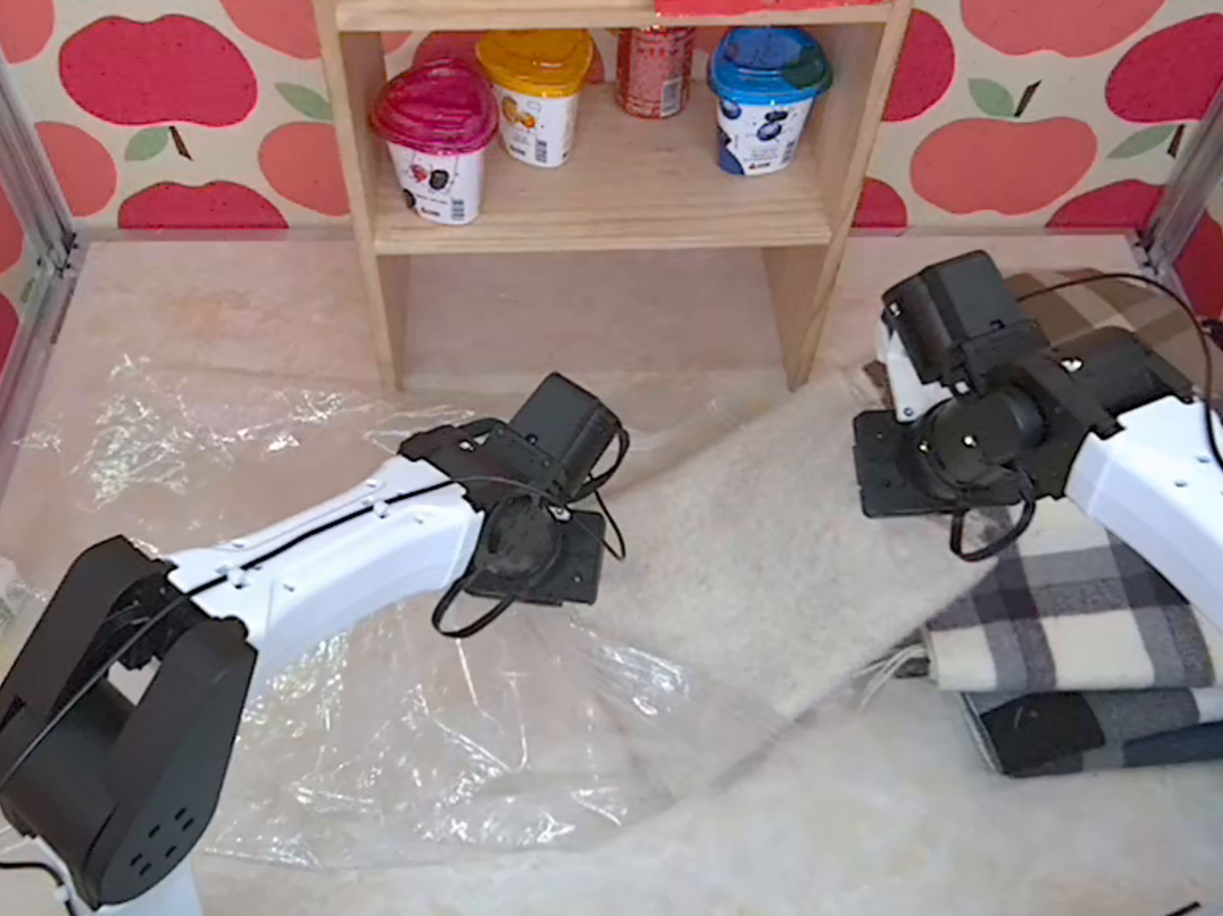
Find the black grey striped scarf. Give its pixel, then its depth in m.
(1025, 734), 0.850 m
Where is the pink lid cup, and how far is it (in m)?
(434, 119), 0.876 m
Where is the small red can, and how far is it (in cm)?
(655, 69), 98.0 cm
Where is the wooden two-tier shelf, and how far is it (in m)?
(634, 192), 0.982 m
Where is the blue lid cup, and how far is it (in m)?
(766, 83), 0.921 m
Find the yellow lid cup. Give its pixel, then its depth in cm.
(537, 78), 92.4 cm
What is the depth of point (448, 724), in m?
0.873
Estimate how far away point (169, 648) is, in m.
0.470
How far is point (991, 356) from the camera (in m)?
0.634
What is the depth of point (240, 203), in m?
1.241
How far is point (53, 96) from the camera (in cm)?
113.9
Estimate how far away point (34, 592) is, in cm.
95.9
